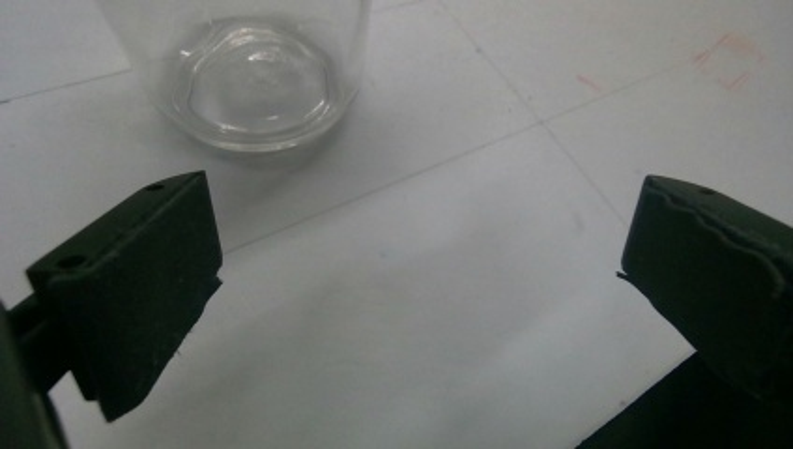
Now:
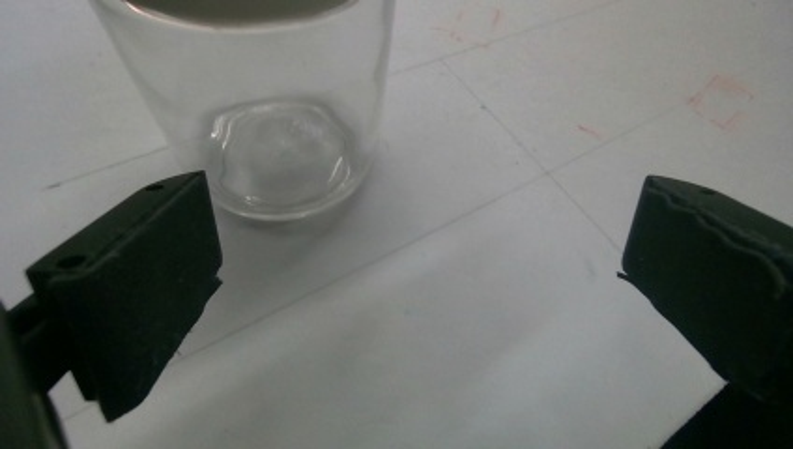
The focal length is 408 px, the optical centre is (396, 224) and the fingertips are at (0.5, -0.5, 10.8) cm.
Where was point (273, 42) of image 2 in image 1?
out of view
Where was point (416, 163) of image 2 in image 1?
[401, 102]
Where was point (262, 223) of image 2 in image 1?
[233, 154]
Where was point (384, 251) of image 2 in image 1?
[362, 191]
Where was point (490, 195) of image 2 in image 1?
[480, 141]
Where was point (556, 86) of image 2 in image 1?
[557, 34]
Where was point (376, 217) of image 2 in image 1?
[355, 155]
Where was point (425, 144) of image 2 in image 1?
[413, 84]
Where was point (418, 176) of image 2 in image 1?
[402, 116]
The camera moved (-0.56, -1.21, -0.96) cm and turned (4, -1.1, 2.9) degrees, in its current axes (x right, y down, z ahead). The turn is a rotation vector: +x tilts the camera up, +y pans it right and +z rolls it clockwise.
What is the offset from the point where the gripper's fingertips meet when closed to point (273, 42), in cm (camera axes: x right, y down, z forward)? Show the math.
In image 1: out of view, so can't triangulate
Estimated depth ≈ 13.7 cm
Right of the camera = (x − centre x) × depth / focal length = (273 − 396) × 13.7 / 408 = -4.1 cm
Down from the camera = (y − centre y) × depth / focal length = (42 − 224) × 13.7 / 408 = -6.1 cm
From the fingertips = (right, down, depth) − fingertips = (-4.1, -6.1, 13.7) − (0.5, -0.5, 10.8) = (-4.6, -5.6, 2.9) cm
Would the fingertips close on that exact spot? no
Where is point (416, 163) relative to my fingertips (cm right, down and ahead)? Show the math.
In image 1: (401, 102)
Lens distortion: small
With the camera's turn undone = (401, 102) rotated by (-4, 1.1, -2.9) degrees = (403, 132)
Shift in y = 132 − 163 = -31 px
Pixels from centre = 132 − 224 = -92 px
Depth = (focal length × move down − pixels from centre × move ahead) / shift = (408 × (-1.21) − (-92) × (-0.96)) / (-31) = (-493.68 − 88.32) / (-31) = -582 / (-31) = 18.8 cm
Right of the camera = (x − centre x) × depth / focal length = (416 − 396) × 18.8 / 408 = 0.9 cm
Down from the camera = (y − centre y) × depth / focal length = (163 − 224) × 18.8 / 408 = -2.8 cm
From the fingertips = (right, down, depth) − fingertips = (0.9, -2.8, 18.8) − (0.5, -0.5, 10.8) = (0.4, -2.3, 8.0) cm
Would the fingertips close on that exact spot? no
